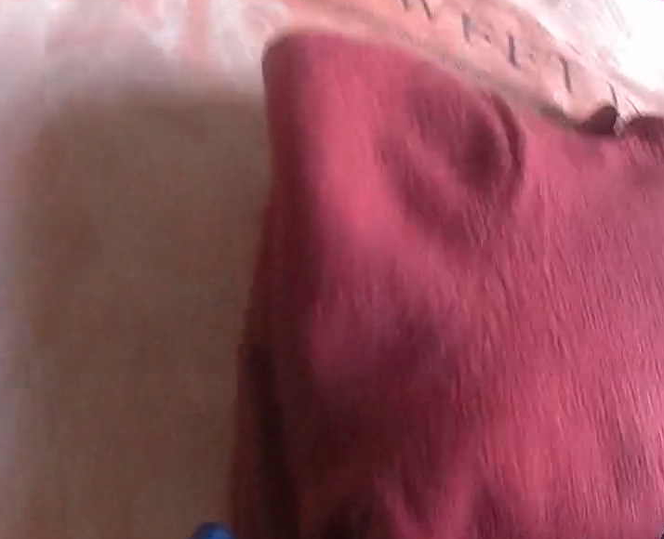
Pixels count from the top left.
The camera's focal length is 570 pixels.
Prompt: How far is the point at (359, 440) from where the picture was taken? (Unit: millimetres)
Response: I'd estimate 142mm.

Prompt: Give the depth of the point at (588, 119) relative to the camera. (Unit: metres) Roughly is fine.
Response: The camera is 0.34m from the point at (588, 119).

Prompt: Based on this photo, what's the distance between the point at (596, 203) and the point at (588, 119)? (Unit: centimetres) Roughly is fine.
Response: About 15cm.

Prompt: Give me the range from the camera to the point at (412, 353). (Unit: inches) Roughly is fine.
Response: About 6in from the camera.

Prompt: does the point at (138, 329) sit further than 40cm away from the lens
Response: no

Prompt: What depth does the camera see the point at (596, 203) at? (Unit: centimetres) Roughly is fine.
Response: About 22cm from the camera.

